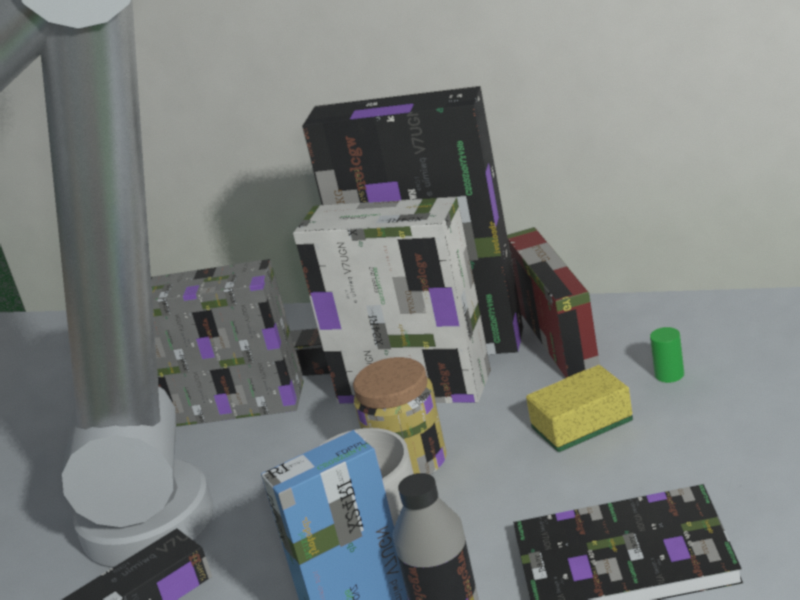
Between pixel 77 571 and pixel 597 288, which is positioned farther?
pixel 597 288

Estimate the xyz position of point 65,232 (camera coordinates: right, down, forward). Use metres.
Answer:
(-0.285, -0.058, 1.143)

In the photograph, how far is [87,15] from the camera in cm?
103.4

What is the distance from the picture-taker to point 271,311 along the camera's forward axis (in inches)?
55.11

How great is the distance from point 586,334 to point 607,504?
23.8 cm

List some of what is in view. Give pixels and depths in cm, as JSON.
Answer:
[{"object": "book", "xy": [629, 549], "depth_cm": 112.5}, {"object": "cylinder", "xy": [667, 354], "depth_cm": 134.1}]

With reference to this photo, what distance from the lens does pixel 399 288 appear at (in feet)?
4.421

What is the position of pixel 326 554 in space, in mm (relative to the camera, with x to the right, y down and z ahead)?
(-59, 203, 1068)

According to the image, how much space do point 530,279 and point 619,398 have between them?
19.6cm

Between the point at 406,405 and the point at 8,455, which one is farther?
the point at 8,455

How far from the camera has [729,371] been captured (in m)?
1.354

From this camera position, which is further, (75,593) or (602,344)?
(602,344)

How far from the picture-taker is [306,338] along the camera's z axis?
150.3cm

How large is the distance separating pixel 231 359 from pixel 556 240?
494 mm

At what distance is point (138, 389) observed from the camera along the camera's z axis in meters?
1.214

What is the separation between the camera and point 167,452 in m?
1.238

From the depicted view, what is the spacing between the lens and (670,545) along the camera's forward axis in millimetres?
1120

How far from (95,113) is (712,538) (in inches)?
24.28
